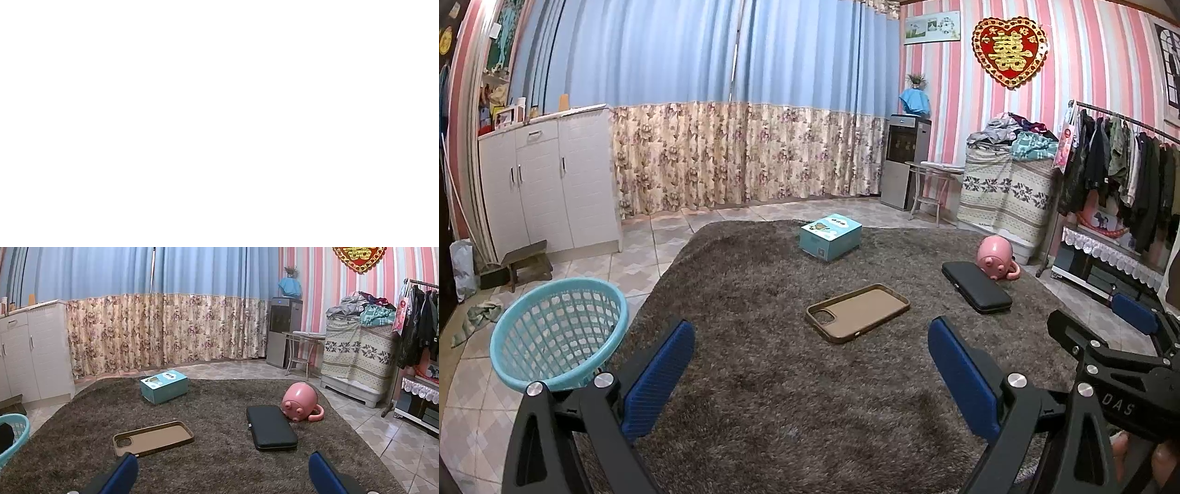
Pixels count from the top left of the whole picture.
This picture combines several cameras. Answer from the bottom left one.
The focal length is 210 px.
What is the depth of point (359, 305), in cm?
168.3
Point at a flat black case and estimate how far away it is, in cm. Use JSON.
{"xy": [271, 428], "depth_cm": 39.9}
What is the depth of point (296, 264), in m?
2.62
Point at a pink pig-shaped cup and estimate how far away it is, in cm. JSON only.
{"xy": [301, 402], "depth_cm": 43.7}
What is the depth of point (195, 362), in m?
2.81
